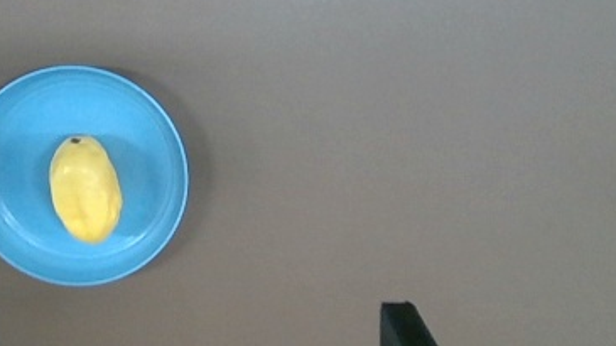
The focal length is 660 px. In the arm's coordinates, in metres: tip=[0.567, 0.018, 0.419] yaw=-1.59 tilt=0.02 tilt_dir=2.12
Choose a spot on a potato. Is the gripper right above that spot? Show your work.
Potato: at (85, 188)
Going straight down, the gripper lands at: (223, 86)
Error right in the image ≈ -0.112 m
Error up in the image ≈ -0.074 m
Image right, in the arm's axes = (cos(yaw), sin(yaw)) = (cos(-1.59), sin(-1.59)) = (-0.019, -1.000)
Image up, in the arm's axes = (-sin(yaw), cos(yaw)) = (1.000, -0.019)
Move = error right × image right + error up × image up = -0.112 × (-0.019, -1.000) + (-0.074) × (1.000, -0.019) = (-0.072, 0.113) m
Goal = tip + move = (0.567, 0.018) + (-0.072, 0.113) = (0.495, 0.131) m
Length of the move = √((-0.072)² + 0.113²) = 0.134 m
Lined up (within 0.02 m)? 0.134 ≥ 0.02, so no
